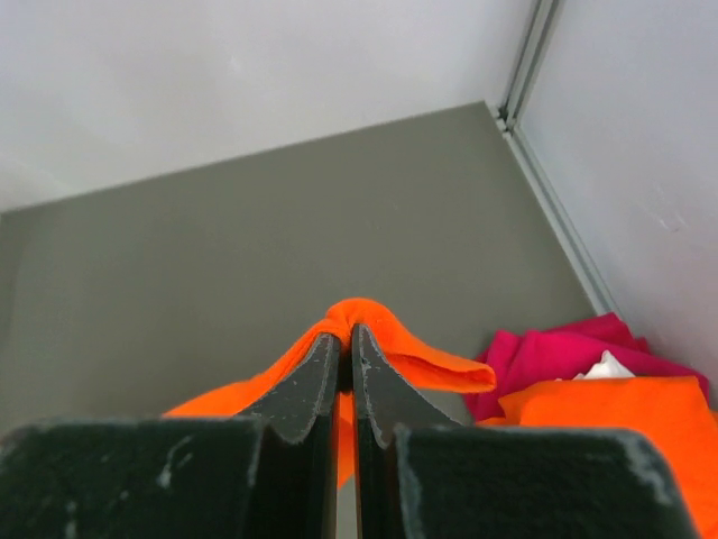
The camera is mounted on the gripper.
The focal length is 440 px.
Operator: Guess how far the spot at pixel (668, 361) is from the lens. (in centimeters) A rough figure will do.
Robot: 55
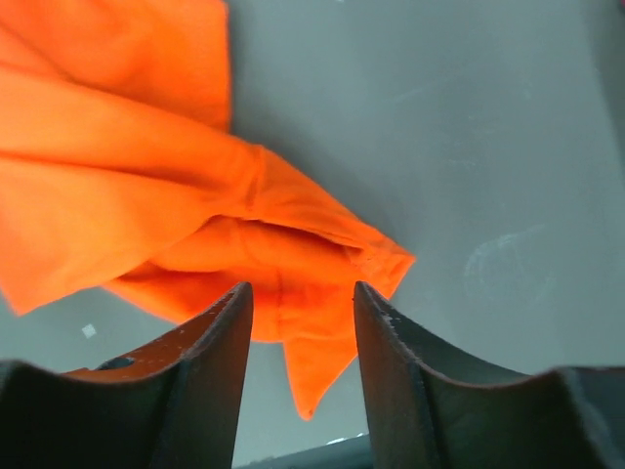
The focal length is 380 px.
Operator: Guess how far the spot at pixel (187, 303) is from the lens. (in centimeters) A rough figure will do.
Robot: 19
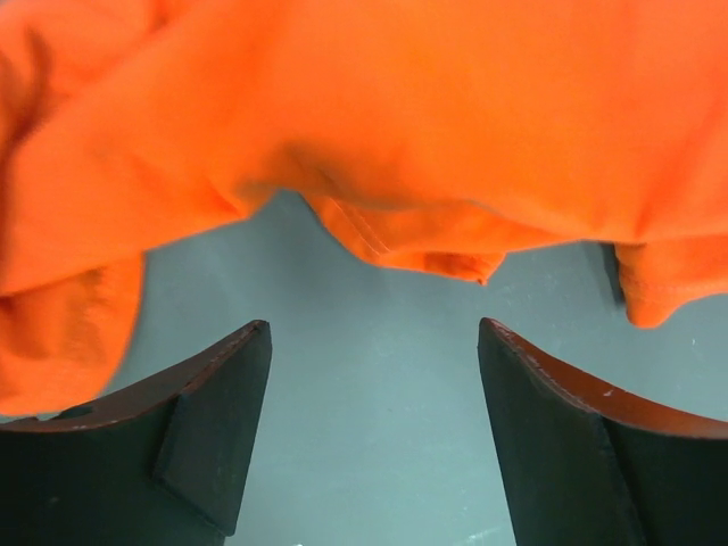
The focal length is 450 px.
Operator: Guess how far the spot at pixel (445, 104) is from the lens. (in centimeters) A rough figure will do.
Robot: 13
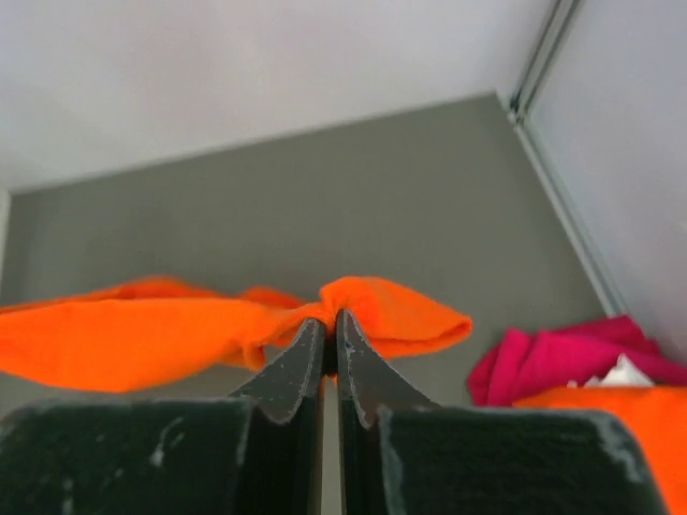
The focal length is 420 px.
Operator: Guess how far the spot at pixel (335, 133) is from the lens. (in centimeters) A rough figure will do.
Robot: 68
